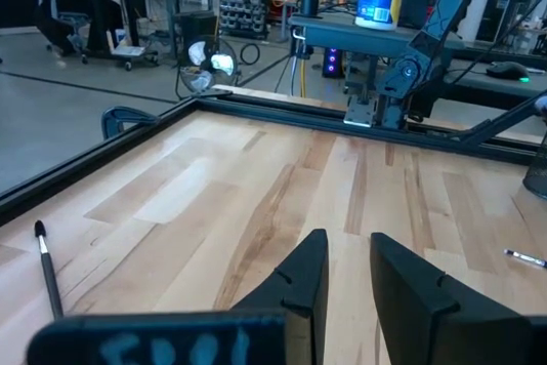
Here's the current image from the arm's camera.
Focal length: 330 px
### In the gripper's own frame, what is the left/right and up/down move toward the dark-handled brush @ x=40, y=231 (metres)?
You'd move 0.275 m left and 0.088 m down.

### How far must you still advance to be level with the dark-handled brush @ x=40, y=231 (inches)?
7.0 in in the pointing direction.

